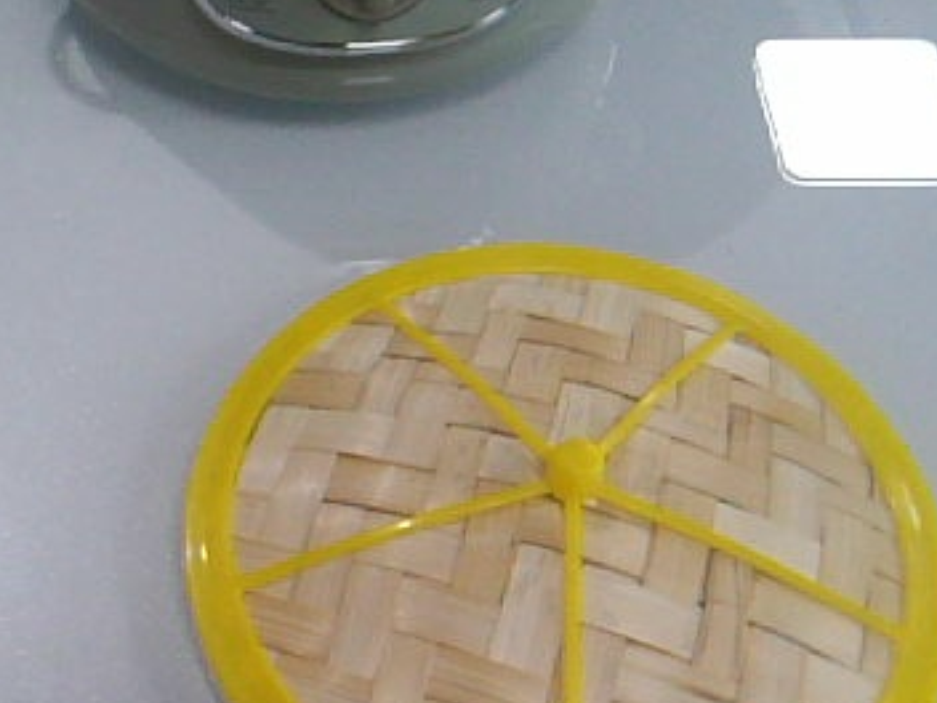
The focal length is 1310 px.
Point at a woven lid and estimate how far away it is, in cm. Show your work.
Location: (520, 483)
Endpoints: (195, 602), (935, 519)
Span in pixels = √((935 − 195)² + (602 − 519)²) = 745 px
Actual span ≈ 21.8 cm
Distance from the camera = focal length × actual span / span in pixels = 1310 × 21.8 / 745 = 38.3 cm
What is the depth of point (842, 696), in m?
0.352
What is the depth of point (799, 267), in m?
0.467
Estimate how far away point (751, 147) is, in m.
0.499
